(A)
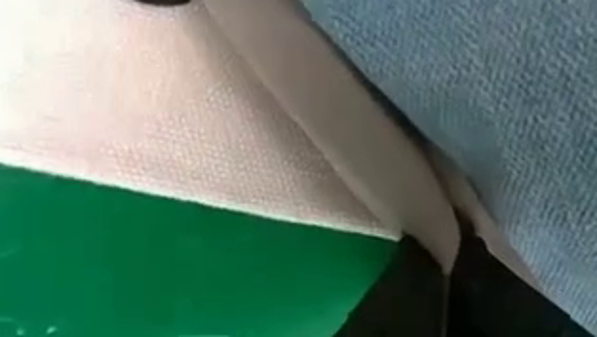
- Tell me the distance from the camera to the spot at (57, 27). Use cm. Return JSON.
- {"estimate_cm": 9.0}
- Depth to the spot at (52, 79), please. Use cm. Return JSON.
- {"estimate_cm": 9.0}
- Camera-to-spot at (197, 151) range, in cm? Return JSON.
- {"estimate_cm": 9.7}
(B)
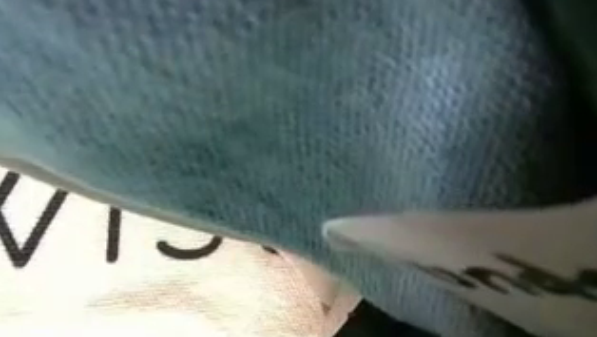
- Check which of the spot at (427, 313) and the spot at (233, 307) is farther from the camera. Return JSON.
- {"estimate": "spot at (233, 307)"}
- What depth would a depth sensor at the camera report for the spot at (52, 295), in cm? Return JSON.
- {"estimate_cm": 11.7}
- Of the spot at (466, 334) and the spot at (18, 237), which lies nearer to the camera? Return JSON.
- {"estimate": "spot at (466, 334)"}
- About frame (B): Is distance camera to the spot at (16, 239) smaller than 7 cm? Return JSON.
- {"estimate": false}
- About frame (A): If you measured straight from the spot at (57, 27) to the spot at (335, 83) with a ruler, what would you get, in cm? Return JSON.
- {"estimate_cm": 4.0}
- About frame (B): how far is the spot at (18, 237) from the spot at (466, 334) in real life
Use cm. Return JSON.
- {"estimate_cm": 7.8}
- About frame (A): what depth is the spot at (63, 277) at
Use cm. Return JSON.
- {"estimate_cm": 9.6}
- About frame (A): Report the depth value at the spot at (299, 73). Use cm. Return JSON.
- {"estimate_cm": 9.6}
